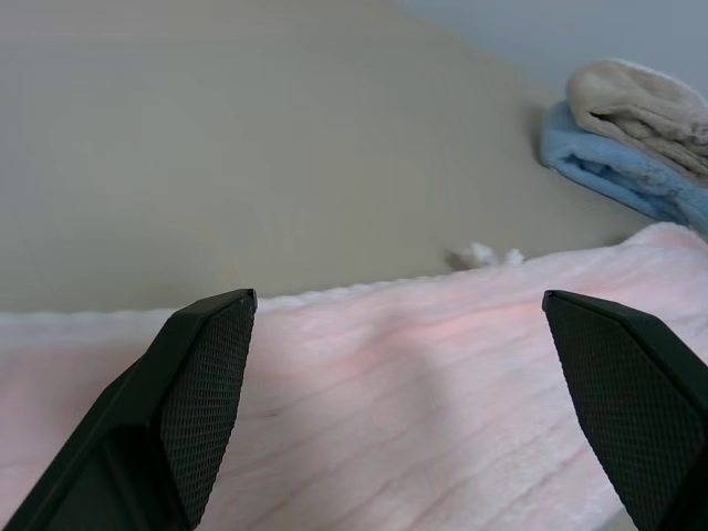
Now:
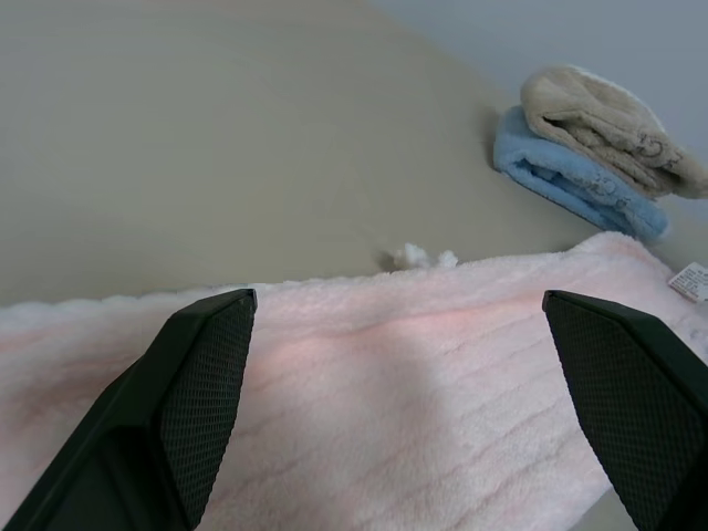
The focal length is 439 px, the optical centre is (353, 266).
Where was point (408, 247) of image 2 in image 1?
[475, 245]
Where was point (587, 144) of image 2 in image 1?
[636, 136]
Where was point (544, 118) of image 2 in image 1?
[591, 113]
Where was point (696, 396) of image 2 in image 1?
on the gripper
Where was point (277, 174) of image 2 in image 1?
[346, 183]
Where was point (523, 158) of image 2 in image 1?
[571, 153]
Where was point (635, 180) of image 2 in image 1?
[687, 169]
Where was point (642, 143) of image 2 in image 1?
[693, 132]
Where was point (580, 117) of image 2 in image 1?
[628, 111]
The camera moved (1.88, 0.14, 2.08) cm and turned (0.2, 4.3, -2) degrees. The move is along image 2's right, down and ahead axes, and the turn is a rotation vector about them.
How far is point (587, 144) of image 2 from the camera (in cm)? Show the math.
Match in image 1: (636, 136)
Lens distortion: small
Without the rotation = (636, 136) rotated by (-0.2, -4.3, 2) degrees = (595, 152)
Parallax in x = 595 - 587 = 8 px, too small to triangulate
Estimated depth ≈ 34.2 cm
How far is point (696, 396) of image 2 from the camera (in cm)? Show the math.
Match in image 1: it moves with the camera, so can't triangulate
Estimated depth ≈ 6.1 cm
